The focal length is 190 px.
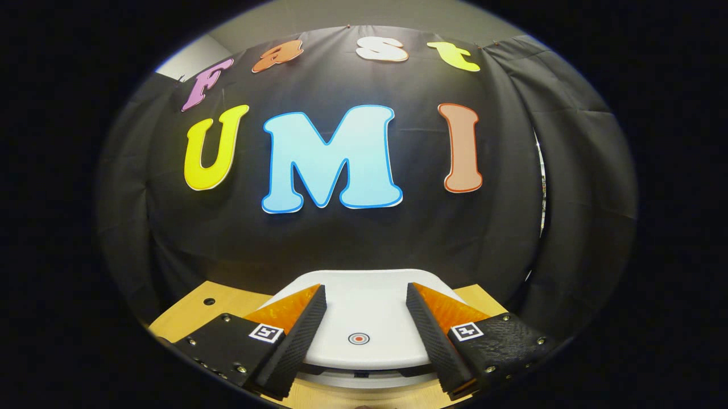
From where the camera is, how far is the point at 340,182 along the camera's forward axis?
40.6 cm

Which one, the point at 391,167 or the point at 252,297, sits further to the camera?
the point at 252,297

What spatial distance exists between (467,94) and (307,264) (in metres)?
0.78

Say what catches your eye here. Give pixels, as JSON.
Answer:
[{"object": "white lid", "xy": [364, 317]}]

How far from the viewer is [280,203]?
1.348 feet

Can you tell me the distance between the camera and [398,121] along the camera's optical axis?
404 mm

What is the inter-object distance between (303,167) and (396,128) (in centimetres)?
25.0

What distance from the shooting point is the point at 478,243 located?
1.644ft

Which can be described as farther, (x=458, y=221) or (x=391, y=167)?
(x=458, y=221)

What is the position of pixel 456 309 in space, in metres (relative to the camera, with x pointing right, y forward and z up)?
(0.060, 0.091, -0.074)

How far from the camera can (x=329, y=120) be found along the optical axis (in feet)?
1.30

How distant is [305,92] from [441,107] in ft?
1.28

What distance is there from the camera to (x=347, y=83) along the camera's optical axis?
38.8 centimetres

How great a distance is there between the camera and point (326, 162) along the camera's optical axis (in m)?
0.40

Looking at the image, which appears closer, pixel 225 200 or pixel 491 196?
pixel 225 200

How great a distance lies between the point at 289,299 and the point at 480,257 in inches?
24.24

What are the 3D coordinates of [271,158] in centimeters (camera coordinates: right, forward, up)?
(-24.2, 40.0, 15.2)

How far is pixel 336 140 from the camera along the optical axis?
39.3 cm
